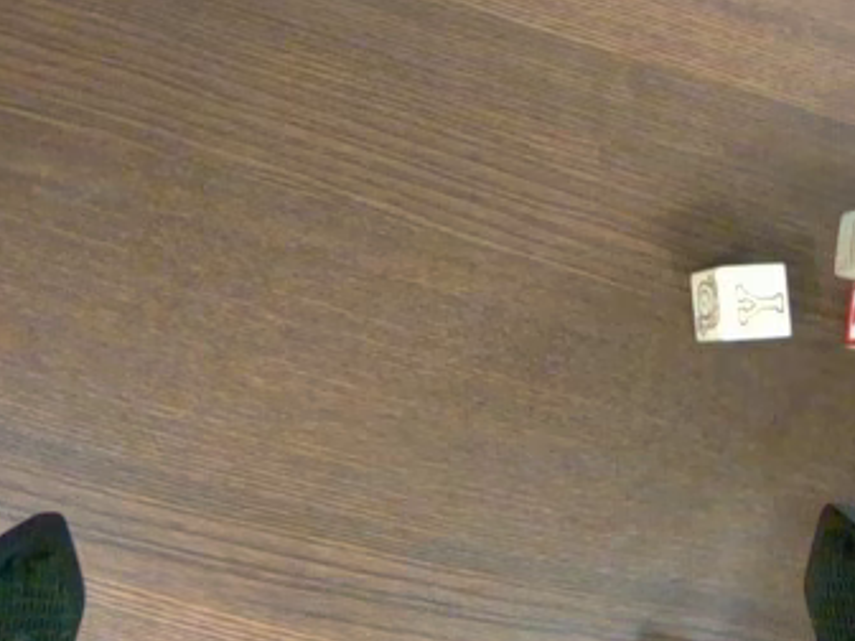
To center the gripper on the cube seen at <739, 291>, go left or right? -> right
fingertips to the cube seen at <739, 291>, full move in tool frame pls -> right: 4.7 in / down: 3.5 in / forward: 9.1 in
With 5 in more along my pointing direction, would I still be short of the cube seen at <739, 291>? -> yep
